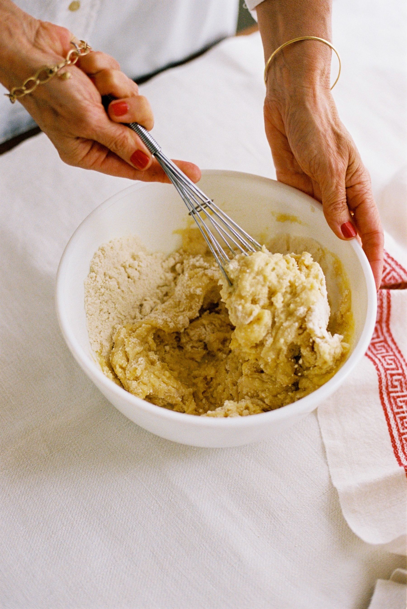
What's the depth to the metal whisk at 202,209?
55.9 cm from the camera.
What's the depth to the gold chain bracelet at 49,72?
51.5 cm from the camera.
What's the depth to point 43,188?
71.1 cm from the camera.
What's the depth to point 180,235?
62.4 cm from the camera.
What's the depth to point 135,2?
70.5 cm from the camera.
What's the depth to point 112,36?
73.0 cm from the camera.
